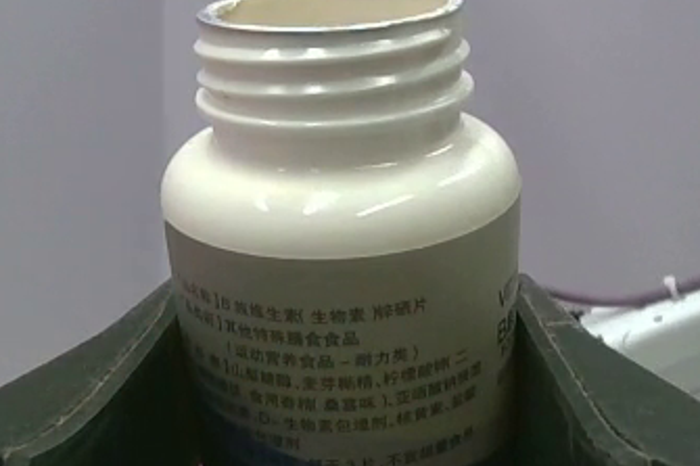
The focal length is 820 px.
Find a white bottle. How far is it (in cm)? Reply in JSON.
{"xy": [339, 212], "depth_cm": 9.3}
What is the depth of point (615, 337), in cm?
47.0
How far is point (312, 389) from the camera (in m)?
0.099
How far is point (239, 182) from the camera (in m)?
0.097
